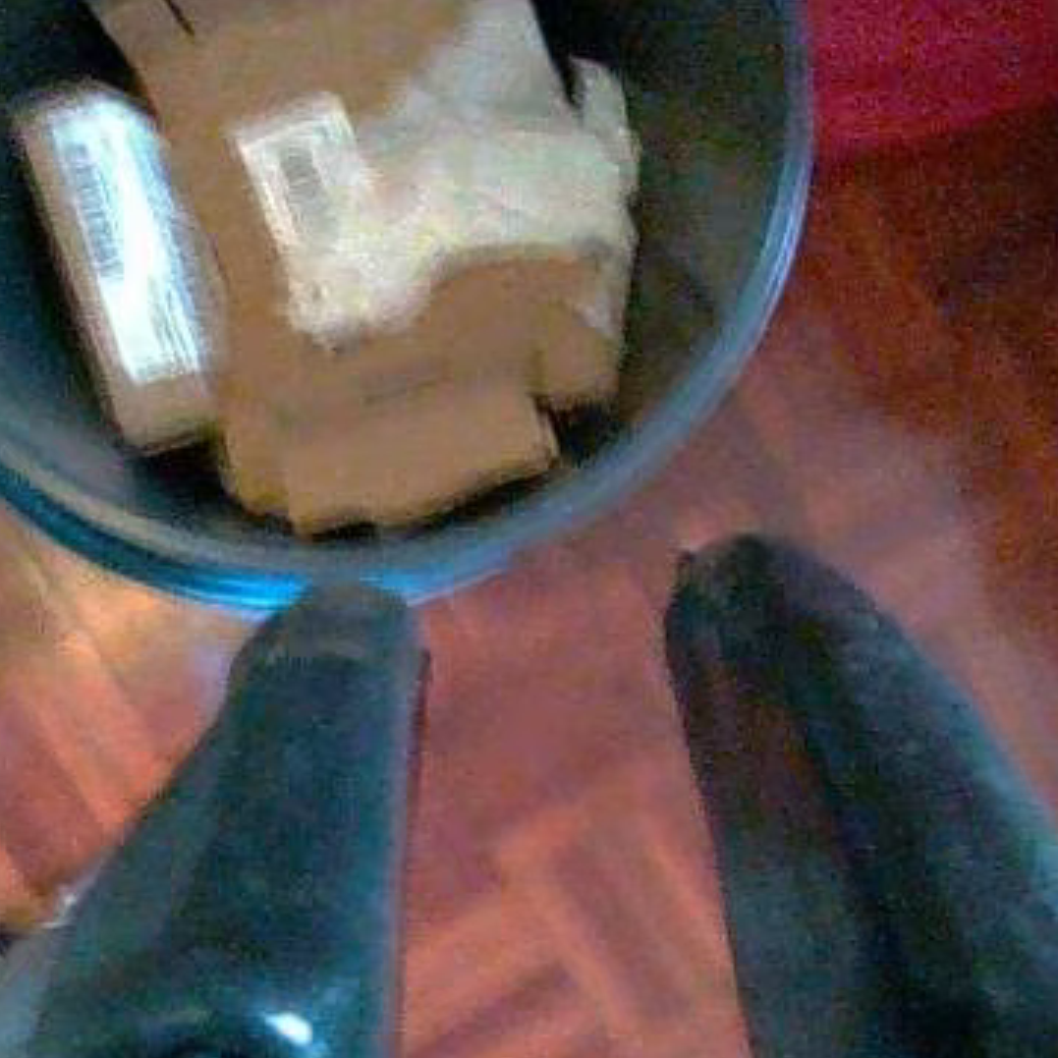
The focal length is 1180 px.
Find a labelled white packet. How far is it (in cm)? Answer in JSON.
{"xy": [116, 266], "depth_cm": 43.8}
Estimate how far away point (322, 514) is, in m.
0.399
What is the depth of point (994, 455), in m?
0.697
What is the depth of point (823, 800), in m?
0.066
